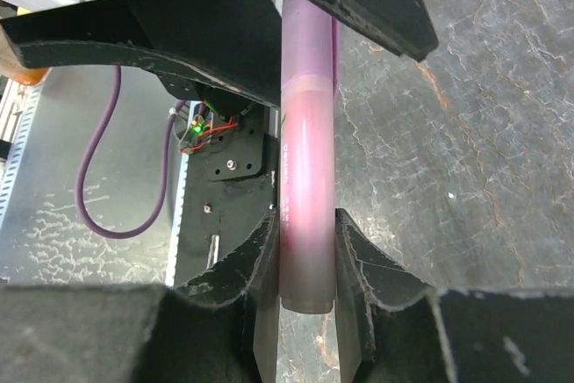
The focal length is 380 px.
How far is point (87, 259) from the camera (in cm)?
45.6
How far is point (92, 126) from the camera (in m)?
0.542
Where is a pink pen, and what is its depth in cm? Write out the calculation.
Pixel: (310, 26)
Endpoints: (282, 152), (334, 153)
Apparent size = sqrt((334 - 282)^2 + (153 - 152)^2) = 52 px
Actual size ≈ 1.7 cm
Depth = focal length * actual size / apparent size = 380 * 1.7 / 52 = 12.4 cm
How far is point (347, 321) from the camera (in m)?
0.098
